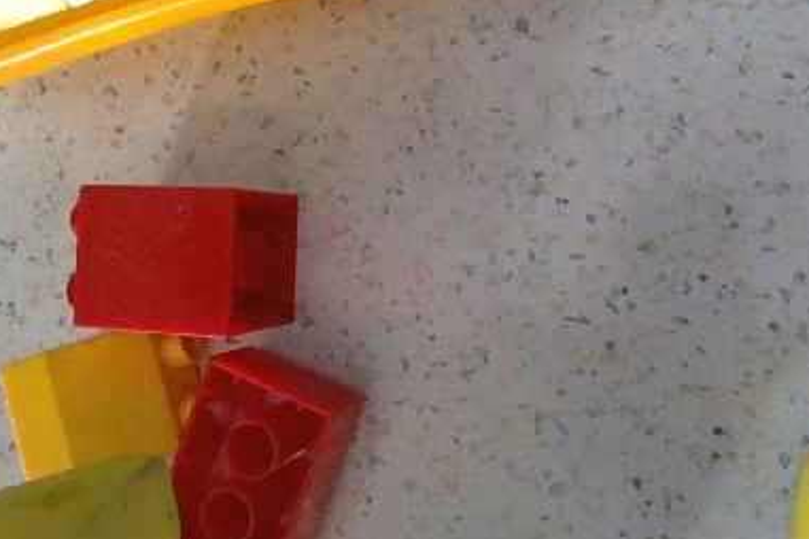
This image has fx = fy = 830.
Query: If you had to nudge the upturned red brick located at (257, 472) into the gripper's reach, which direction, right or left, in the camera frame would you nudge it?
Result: right
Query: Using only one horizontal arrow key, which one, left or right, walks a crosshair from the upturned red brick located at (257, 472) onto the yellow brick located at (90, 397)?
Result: left
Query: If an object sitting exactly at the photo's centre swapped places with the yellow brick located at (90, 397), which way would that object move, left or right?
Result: left
